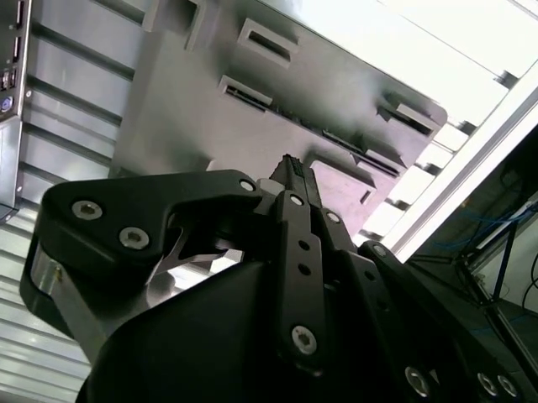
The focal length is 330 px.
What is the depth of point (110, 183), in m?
0.086
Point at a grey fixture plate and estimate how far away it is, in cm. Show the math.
Position in the image: (166, 117)
Endpoints: (135, 75), (425, 145)
Apparent span = sqrt((425 - 135)^2 + (145 - 75)^2) = 298 px
Physical span: about 22.1 cm
Depth = focal length * physical span / apparent span = 330 * 22.1 / 298 = 24.5 cm
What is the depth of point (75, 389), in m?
0.479
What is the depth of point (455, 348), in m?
0.086
